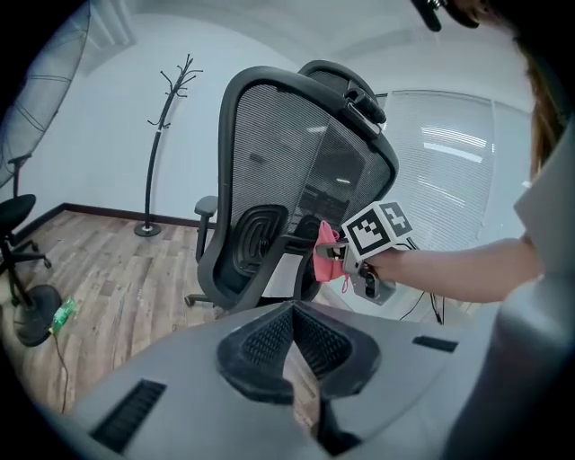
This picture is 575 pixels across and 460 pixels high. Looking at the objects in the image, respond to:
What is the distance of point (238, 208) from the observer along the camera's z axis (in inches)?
12.95

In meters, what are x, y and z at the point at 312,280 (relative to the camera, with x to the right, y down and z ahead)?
(0.092, 0.192, 0.508)

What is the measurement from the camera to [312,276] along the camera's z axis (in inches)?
19.62

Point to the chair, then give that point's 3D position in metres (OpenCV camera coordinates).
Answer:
[296,152], at (0.016, -0.173, 0.270)

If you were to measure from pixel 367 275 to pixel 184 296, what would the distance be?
3.273 feet

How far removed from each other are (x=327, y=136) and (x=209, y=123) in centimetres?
154.2

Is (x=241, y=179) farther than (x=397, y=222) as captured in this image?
Yes

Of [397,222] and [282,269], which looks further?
[282,269]

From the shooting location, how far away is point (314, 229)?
1.478 feet

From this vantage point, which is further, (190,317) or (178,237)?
(178,237)

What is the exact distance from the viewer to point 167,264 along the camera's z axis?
0.85m

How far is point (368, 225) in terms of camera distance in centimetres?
17.1

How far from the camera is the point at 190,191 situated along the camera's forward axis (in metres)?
1.32

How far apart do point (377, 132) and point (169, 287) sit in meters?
1.24

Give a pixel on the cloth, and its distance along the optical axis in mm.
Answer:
(325, 270), 295 mm

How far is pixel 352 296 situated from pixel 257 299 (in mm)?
1131

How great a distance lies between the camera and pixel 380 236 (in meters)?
0.16

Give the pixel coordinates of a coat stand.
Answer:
(154, 154)

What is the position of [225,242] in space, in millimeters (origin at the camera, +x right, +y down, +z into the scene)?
(-177, 29, 358)

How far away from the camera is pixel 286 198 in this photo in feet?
1.15
